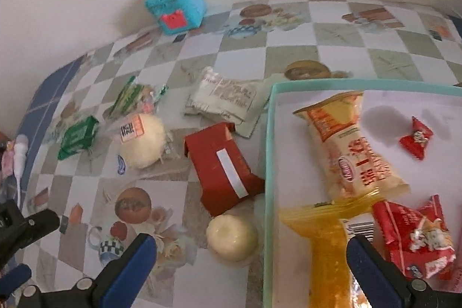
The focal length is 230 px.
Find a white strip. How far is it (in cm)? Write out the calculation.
Pixel: (225, 164)
Opposite edges: (220, 150), (243, 197)
Apparent size = sqrt((243 - 220)^2 + (197 - 150)^2) = 52 px
Actual size: about 4.4 cm
Distance from the camera = focal length * actual size / apparent size = 230 * 4.4 / 52 = 19.5 cm
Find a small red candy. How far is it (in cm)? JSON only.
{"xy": [416, 137], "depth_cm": 16.8}
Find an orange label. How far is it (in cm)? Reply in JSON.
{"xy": [138, 126], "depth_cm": 20.5}
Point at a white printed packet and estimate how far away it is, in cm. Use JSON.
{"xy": [224, 99], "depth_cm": 22.6}
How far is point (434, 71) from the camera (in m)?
0.21
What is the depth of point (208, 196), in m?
0.18
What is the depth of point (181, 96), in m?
0.27
